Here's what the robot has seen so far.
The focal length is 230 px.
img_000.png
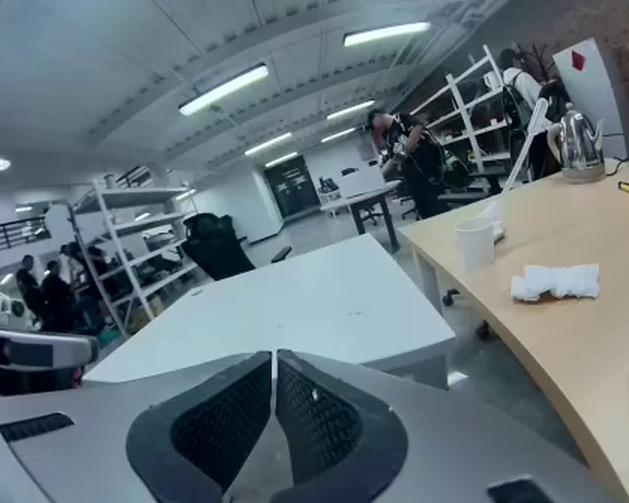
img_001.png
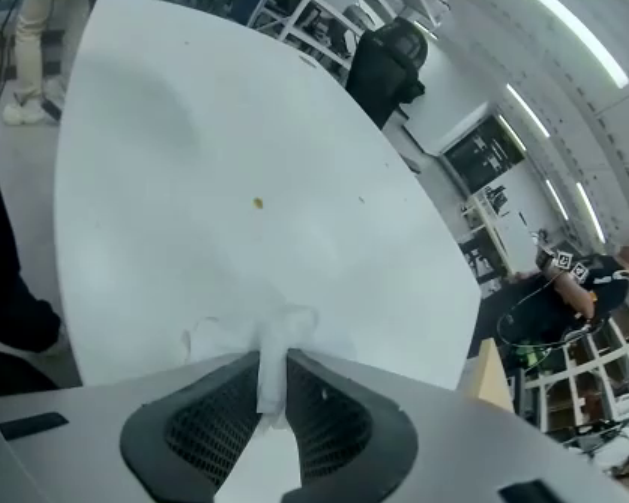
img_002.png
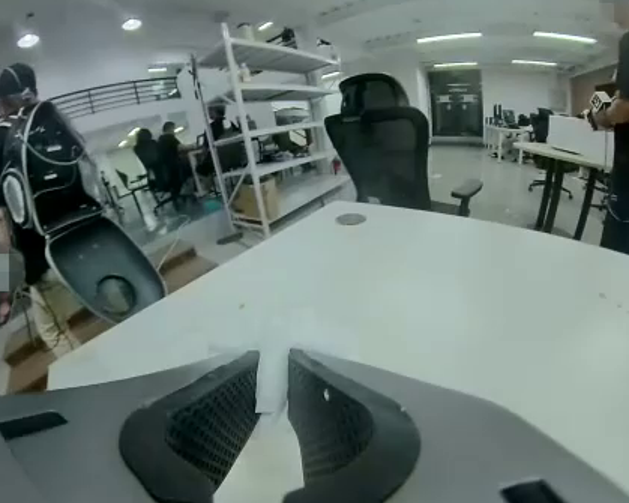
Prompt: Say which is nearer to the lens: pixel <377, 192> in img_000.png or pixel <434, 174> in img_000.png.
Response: Pixel <434, 174> in img_000.png, by the look of it.

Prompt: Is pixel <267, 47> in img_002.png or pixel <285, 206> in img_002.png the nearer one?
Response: Pixel <267, 47> in img_002.png is closest.

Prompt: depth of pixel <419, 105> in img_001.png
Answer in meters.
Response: Estimated at 5.28 m.

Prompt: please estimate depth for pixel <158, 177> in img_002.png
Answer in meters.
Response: Depth: 2.48 m.

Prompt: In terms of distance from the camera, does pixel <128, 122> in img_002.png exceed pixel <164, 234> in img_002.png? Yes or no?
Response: Yes.

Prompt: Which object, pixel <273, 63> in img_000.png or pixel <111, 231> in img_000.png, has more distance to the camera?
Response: Pixel <273, 63> in img_000.png is more distant.

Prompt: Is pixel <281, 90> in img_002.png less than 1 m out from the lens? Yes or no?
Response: No.

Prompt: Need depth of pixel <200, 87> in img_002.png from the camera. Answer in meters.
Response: 1.73 m or so.

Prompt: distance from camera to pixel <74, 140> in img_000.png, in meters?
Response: It's 1.78 m away.

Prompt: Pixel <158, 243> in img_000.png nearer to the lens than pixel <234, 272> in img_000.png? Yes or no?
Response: No.

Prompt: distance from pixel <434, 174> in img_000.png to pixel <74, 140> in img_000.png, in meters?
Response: 4.27 m or so.

